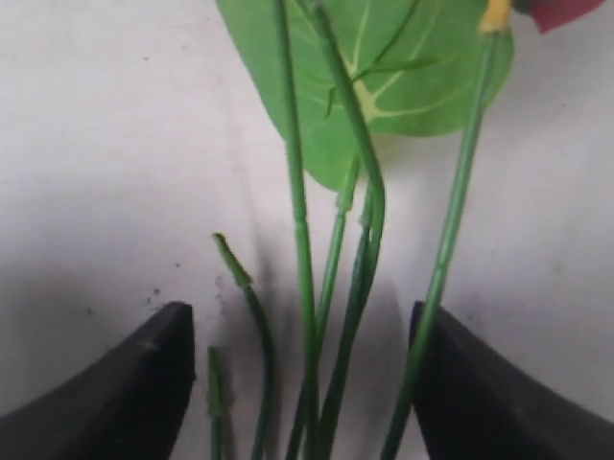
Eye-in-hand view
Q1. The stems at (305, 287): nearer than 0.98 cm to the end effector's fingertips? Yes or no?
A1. no

